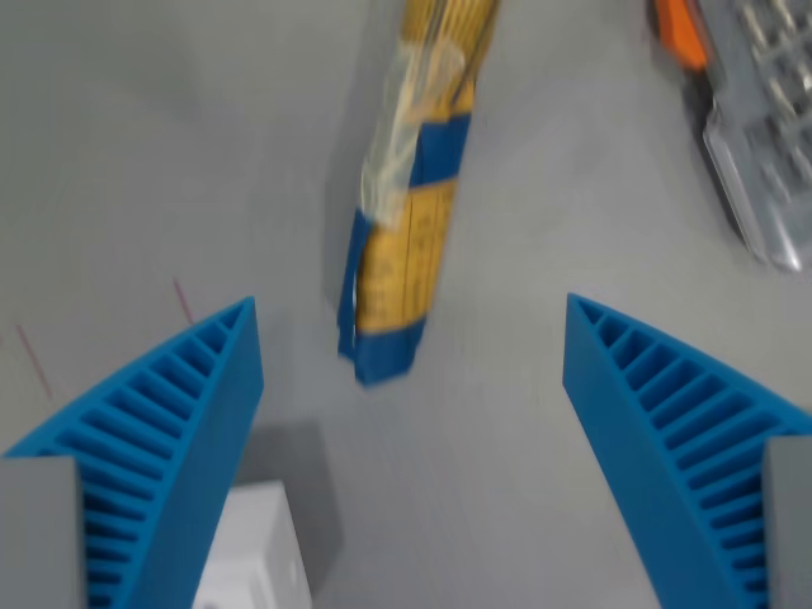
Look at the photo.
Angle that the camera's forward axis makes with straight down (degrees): 21
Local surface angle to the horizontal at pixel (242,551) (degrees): 85
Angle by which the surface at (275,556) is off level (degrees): 88
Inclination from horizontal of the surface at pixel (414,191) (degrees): 42
